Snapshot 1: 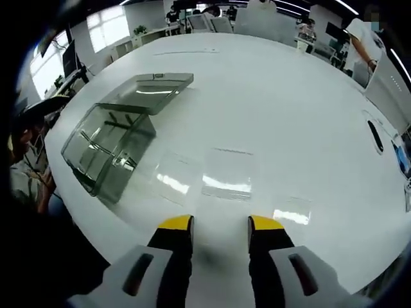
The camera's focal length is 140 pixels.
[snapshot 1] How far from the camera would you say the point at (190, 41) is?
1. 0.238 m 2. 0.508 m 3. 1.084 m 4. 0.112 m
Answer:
2.
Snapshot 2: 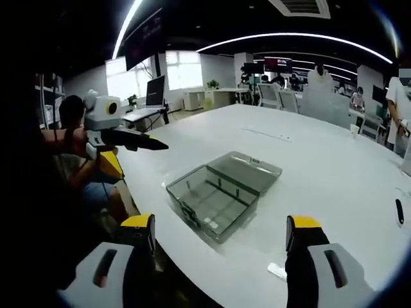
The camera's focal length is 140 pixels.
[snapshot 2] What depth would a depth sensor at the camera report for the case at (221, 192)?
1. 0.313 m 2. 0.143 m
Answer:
1.
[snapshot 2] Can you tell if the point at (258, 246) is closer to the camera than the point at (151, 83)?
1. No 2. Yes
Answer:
2.
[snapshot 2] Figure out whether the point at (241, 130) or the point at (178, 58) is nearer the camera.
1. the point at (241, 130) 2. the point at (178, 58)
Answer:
1.
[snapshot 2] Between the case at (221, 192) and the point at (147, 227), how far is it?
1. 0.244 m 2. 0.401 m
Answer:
1.
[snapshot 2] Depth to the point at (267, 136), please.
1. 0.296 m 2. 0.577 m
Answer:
2.
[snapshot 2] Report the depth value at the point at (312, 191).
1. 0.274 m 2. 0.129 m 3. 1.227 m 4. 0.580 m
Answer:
1.
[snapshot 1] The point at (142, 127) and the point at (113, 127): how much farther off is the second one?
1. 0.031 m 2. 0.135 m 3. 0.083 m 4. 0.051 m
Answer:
4.
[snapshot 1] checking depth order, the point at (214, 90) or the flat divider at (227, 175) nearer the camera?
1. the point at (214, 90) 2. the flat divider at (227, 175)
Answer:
2.
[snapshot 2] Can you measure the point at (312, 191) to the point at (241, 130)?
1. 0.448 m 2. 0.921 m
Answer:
1.
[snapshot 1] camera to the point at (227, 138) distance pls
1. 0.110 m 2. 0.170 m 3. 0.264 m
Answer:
2.
